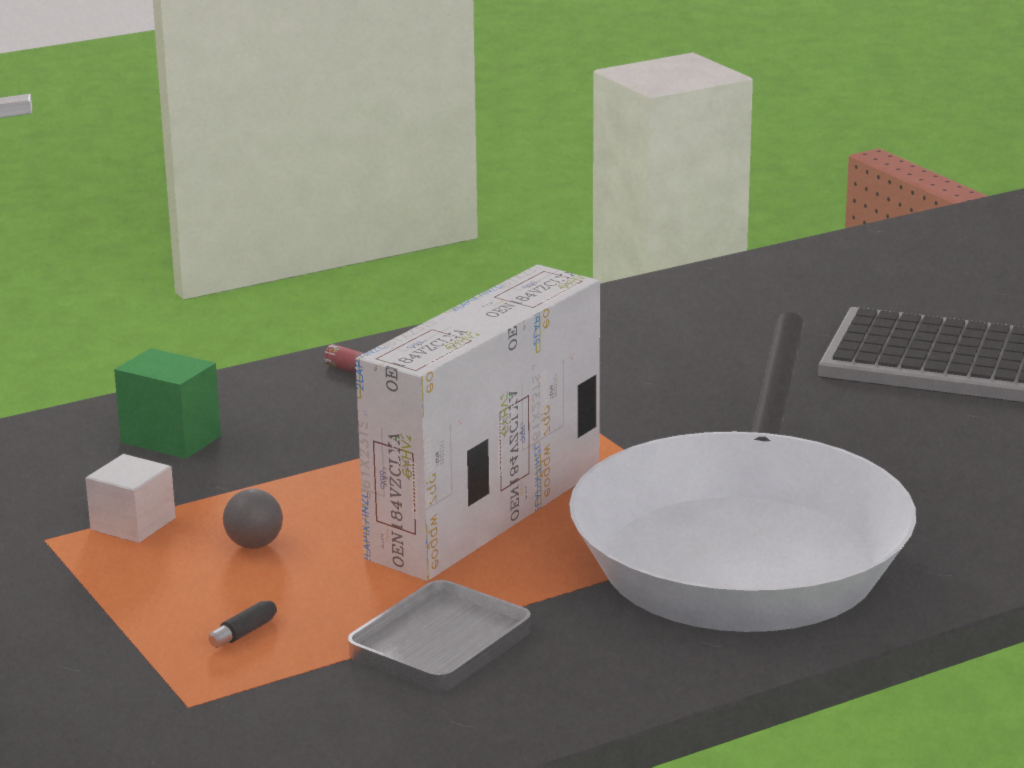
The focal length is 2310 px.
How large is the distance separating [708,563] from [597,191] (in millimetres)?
2487

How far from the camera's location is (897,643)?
1.53m

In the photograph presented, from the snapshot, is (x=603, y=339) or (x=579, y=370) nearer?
(x=579, y=370)

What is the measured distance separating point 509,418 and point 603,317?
0.41 meters

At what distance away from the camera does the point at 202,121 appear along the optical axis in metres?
4.45

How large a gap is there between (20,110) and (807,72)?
5088 mm

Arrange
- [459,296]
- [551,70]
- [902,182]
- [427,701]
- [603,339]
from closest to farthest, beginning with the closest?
[427,701] < [603,339] < [902,182] < [459,296] < [551,70]

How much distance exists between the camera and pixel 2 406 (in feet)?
13.52

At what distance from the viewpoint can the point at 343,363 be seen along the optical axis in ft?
6.34

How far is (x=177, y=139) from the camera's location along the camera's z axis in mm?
4432

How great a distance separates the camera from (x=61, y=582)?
1617 mm

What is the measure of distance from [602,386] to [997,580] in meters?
0.42

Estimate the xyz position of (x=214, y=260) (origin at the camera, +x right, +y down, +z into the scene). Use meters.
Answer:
(-0.587, -0.244, 4.565)

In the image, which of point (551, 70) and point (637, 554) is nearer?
point (637, 554)

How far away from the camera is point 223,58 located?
4.42 meters

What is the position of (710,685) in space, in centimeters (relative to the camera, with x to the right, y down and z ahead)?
(12.7, 19.3, 148.3)

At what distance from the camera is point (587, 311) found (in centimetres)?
169.8
